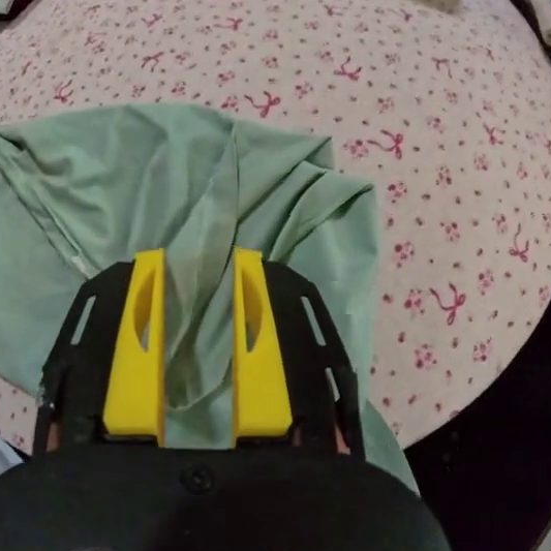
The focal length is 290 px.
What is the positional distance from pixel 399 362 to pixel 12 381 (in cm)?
32.7

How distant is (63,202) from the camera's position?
203 millimetres

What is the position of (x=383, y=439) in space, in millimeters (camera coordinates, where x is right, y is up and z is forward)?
(79, -110, 180)

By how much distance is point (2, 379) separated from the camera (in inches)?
7.29

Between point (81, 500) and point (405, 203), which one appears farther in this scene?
point (405, 203)

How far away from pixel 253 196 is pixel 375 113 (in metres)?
0.14

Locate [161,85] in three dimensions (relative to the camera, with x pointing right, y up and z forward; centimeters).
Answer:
(-10.3, 19.0, 23.4)

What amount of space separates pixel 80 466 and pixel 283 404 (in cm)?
4.8

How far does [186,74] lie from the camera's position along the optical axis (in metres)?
0.24

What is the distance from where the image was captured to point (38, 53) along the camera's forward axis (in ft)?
0.84

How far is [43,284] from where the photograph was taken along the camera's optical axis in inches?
7.79

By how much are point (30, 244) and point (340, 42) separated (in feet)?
1.23

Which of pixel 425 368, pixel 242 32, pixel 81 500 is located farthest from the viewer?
pixel 242 32

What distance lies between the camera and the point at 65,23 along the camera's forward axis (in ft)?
0.86

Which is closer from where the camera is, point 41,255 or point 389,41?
point 41,255

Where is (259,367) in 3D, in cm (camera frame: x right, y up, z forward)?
(-0.3, -2.4, 7.6)

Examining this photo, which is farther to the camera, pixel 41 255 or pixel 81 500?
pixel 41 255

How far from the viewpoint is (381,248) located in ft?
0.69

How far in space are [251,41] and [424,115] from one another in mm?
186

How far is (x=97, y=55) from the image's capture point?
0.802 ft

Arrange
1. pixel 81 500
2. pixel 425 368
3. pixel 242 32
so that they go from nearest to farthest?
1. pixel 81 500
2. pixel 425 368
3. pixel 242 32

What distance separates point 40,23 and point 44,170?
0.40 meters

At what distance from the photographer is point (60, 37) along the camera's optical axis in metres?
0.26
